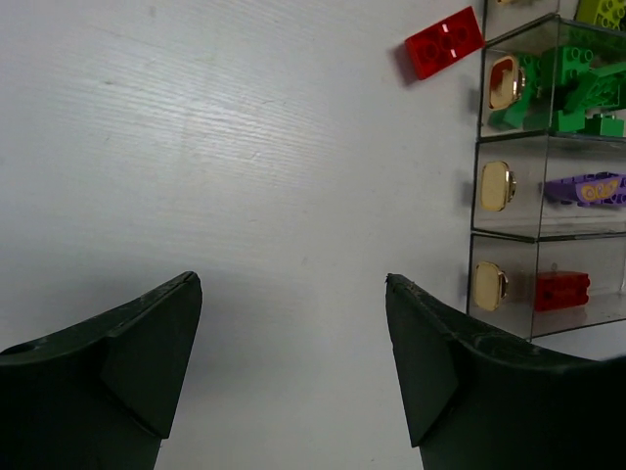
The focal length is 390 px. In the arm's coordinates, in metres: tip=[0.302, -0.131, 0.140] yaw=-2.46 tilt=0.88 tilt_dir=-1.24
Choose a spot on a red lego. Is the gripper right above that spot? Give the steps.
Red lego: at (451, 39)
Going straight down, the gripper lands at: (227, 250)
Offset right in the image ≈ 0.163 m
Offset up in the image ≈ 0.156 m
Image right, in the arm's axes = (cos(yaw), sin(yaw)) = (cos(-2.46), sin(-2.46)) = (-0.777, -0.630)
Image up, in the arm's axes = (-sin(yaw), cos(yaw)) = (0.630, -0.777)
Move = offset right × image right + offset up × image up = 0.163 × (-0.777, -0.630) + 0.156 × (0.630, -0.777) = (-0.028, -0.224) m
Goal = tip + move = (0.302, -0.131) + (-0.028, -0.224) = (0.274, -0.355) m
Length of the move = √((-0.028)² + (-0.224)²) = 0.226 m
Lined up (within 0.02 m)? 0.226 ≥ 0.02, so no
